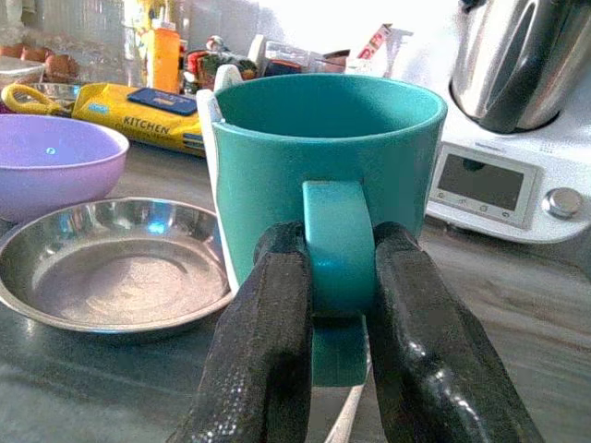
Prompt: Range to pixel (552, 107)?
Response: 472 millimeters

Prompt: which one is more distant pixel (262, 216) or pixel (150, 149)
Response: pixel (150, 149)

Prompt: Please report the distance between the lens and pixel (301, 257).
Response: 75 millimeters

